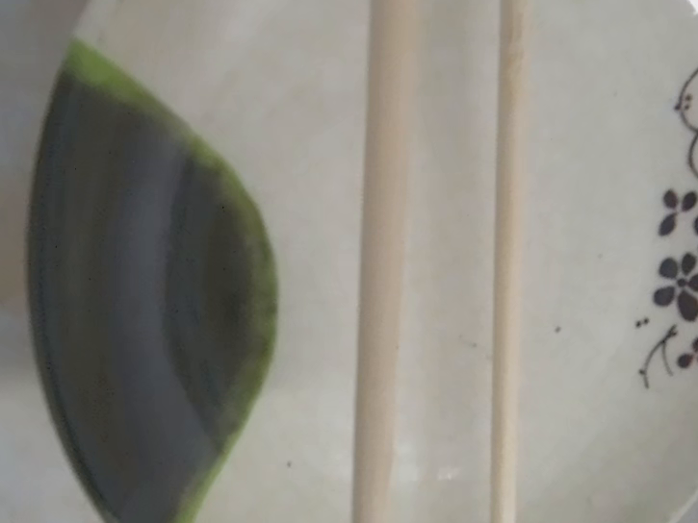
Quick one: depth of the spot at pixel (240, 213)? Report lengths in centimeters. It's 11.0 cm away.
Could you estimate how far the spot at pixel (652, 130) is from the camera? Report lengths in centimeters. The spot at pixel (652, 130) sits about 13.3 cm away.
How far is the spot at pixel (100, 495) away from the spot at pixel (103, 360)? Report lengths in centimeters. 2.1 cm
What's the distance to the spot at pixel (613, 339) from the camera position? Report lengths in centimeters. About 14.5 cm from the camera.
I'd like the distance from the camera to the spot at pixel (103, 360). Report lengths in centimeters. Maybe 10.1 cm.
